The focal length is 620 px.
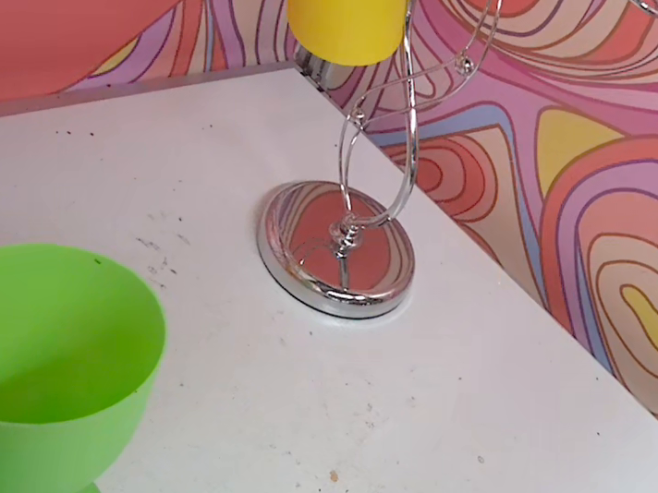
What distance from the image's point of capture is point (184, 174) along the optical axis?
1.984ft

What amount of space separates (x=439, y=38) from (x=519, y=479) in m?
0.47

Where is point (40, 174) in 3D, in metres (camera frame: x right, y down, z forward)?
(-0.213, -0.052, 0.551)

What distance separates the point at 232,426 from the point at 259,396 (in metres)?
0.03

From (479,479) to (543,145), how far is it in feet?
1.16

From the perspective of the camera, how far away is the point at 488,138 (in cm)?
70.6

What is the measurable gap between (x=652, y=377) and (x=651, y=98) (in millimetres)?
294

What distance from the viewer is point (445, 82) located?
72.6 cm

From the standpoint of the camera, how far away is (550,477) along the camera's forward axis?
0.50m

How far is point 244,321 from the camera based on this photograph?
1.691 feet

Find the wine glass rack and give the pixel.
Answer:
(338,250)

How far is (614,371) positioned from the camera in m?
0.68

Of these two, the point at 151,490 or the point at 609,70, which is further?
the point at 609,70

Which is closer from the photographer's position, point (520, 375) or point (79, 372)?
point (79, 372)

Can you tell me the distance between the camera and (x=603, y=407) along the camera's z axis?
574 millimetres

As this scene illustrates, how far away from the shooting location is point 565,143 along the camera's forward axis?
0.64 metres

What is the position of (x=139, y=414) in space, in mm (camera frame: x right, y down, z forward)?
(-73, 65, 280)

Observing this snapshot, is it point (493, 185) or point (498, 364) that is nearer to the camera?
point (498, 364)
